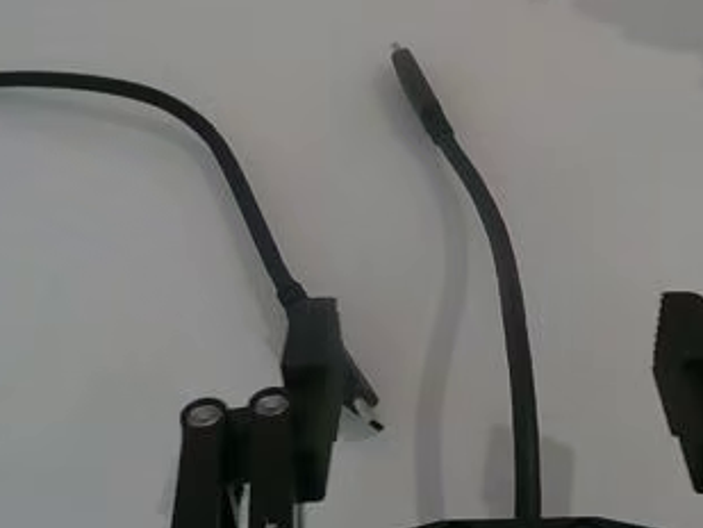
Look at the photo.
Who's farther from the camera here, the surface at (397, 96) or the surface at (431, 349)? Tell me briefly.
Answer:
I'd go with the surface at (397, 96).
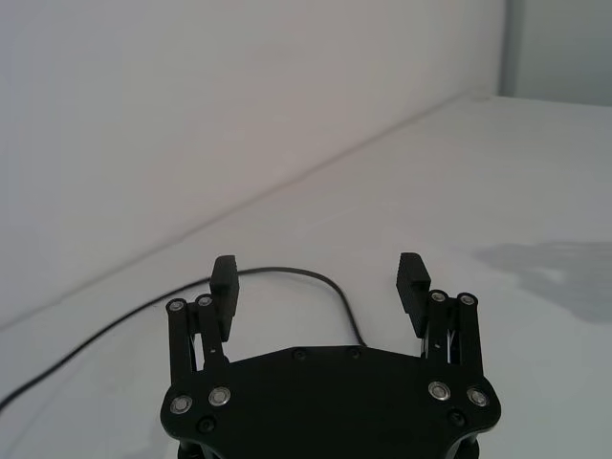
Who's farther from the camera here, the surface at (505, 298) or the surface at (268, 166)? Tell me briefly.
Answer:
I'd go with the surface at (268, 166).
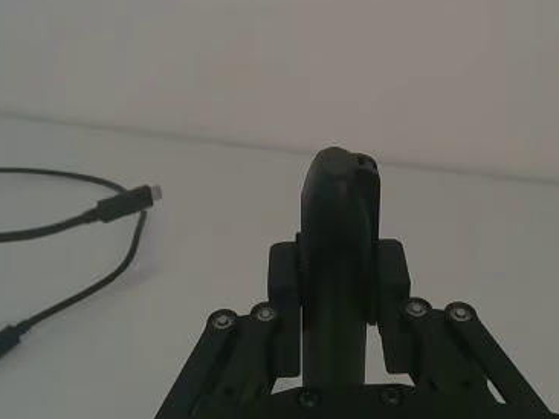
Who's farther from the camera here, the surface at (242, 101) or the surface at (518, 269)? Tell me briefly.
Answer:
I'd go with the surface at (242, 101).
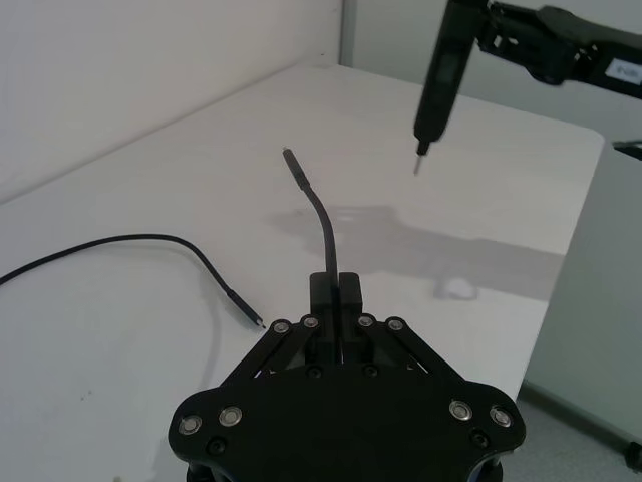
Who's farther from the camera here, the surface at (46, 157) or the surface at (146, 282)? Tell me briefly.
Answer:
I'd go with the surface at (46, 157).
